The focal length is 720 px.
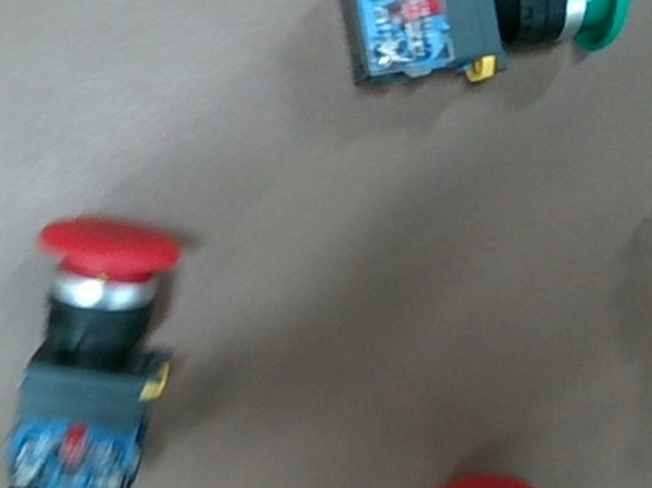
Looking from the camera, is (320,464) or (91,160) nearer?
(91,160)

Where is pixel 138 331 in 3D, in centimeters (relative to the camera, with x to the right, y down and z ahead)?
(-5.2, 2.4, 19.9)

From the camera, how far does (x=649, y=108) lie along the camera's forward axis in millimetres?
243

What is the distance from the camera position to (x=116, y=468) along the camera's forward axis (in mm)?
199

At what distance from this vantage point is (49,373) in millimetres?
193

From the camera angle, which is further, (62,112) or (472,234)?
(472,234)

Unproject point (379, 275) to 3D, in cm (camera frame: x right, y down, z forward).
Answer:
(1.7, 1.0, 23.4)

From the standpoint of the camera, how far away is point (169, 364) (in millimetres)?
226

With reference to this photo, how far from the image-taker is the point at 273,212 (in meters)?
0.226

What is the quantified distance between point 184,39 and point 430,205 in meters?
0.093

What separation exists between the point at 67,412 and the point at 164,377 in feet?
0.091

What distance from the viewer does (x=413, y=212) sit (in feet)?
0.766

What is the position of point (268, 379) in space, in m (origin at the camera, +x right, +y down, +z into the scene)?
(-0.019, 0.044, 0.231)

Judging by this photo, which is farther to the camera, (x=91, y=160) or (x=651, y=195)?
(x=651, y=195)

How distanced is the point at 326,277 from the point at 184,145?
6.1cm

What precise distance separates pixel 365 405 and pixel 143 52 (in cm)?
13.2

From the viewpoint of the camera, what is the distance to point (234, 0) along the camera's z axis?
21.8 centimetres

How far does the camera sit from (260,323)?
0.229 m

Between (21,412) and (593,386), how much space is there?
18.3 cm

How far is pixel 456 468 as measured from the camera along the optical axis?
0.245 meters

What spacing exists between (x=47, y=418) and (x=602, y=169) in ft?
0.622
